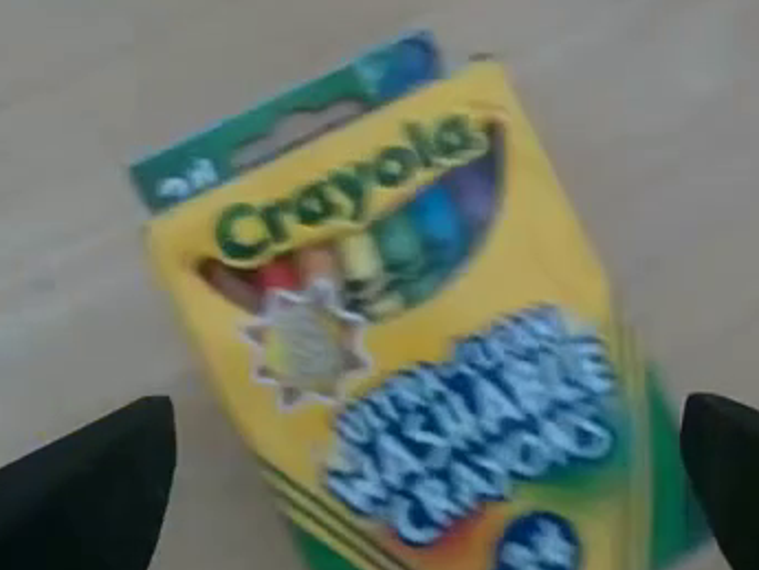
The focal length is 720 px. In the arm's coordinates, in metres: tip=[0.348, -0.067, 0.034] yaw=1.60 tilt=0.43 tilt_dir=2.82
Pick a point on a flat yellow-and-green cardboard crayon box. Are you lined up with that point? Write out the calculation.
Flat yellow-and-green cardboard crayon box: at (408, 333)
Spot straight below the gripper: (411, 418)
Offset right in the image: about -0.001 m
Offset up in the image: about 0.015 m
Image right, in the arm's axes = (cos(yaw), sin(yaw)) = (cos(1.60), sin(1.60)) = (-0.029, 1.000)
Image up, in the arm's axes = (-sin(yaw), cos(yaw)) = (-1.000, -0.029)
Move = offset right * image right + offset up * image up = -0.001 * (-0.029, 1.000) + 0.015 * (-1.000, -0.029) = (-0.015, -0.001) m
Target = tip + move = (0.348, -0.067) + (-0.015, -0.001) = (0.333, -0.068) m
Distance to move = sqrt((-0.015)^2 + (-0.001)^2) = 0.015 m
Lined up (within 0.02 m)? 0.015 < 0.02, so yes
